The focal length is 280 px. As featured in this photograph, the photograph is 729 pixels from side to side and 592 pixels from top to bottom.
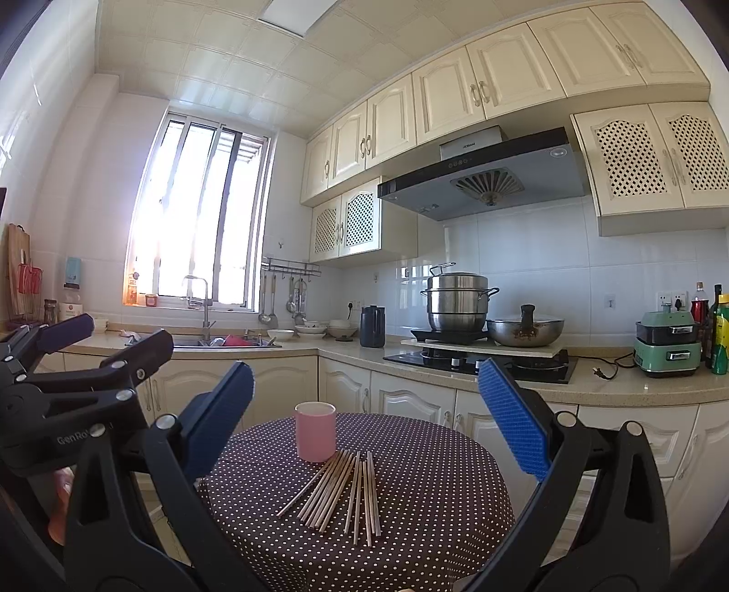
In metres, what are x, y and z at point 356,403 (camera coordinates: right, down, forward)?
(-0.040, 0.531, 1.132)

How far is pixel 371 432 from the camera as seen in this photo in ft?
1.983

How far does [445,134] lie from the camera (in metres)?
1.052

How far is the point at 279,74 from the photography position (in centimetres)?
129.4

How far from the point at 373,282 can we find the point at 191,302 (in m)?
1.209

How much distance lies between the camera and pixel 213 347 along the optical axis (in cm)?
109.6

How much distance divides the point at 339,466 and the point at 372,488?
0.093 m

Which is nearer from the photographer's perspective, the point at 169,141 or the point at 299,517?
the point at 299,517

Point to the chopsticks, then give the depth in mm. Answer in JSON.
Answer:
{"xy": [335, 493], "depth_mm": 360}

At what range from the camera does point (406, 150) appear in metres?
1.220

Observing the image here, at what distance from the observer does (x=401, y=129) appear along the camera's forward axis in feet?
4.096

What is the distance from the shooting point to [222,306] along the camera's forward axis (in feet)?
5.364

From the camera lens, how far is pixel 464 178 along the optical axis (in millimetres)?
987

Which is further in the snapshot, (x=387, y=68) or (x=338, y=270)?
(x=338, y=270)

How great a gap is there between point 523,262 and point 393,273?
85.1cm

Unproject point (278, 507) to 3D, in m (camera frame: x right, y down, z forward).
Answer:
(-0.133, 0.343, 0.307)

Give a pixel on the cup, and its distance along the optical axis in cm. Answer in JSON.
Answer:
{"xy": [315, 431], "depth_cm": 46.2}

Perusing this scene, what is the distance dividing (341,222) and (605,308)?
5.055 ft

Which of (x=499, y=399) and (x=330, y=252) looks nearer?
(x=499, y=399)
